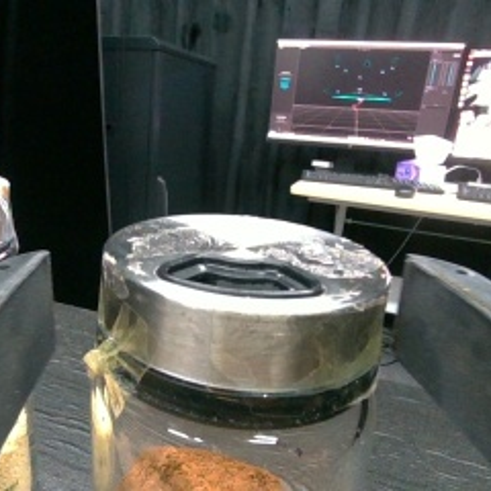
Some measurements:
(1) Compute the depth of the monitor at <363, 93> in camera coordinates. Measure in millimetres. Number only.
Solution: 1510
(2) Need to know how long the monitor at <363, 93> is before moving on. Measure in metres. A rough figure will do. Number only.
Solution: 0.59
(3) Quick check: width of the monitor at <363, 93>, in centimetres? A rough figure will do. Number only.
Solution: 34
